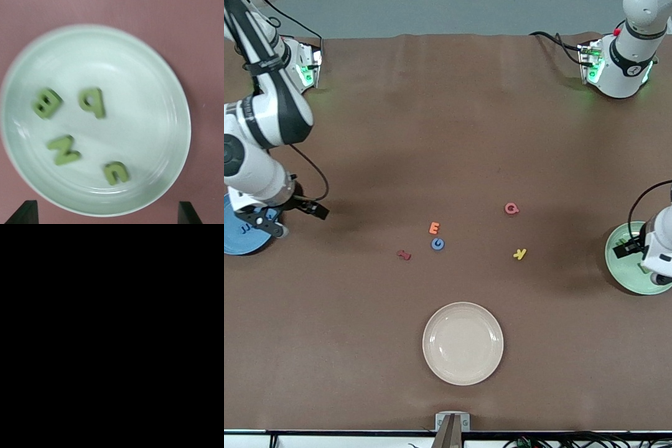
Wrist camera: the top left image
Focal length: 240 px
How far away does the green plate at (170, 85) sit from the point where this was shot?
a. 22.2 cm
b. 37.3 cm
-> a.
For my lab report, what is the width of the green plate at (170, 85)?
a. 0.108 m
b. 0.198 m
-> b.
